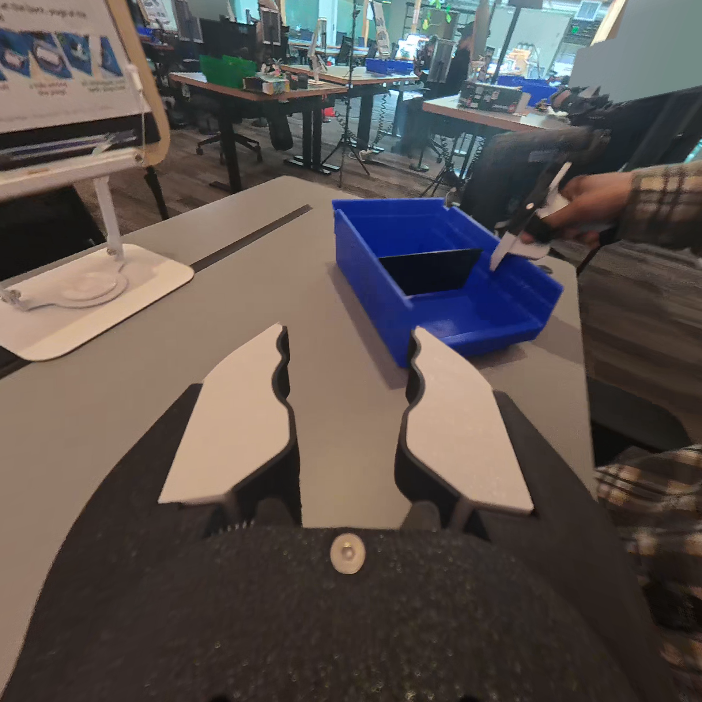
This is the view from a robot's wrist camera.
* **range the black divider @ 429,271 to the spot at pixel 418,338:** 0.366 meters
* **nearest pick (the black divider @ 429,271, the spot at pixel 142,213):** the black divider @ 429,271
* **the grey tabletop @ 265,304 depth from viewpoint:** 0.433 meters
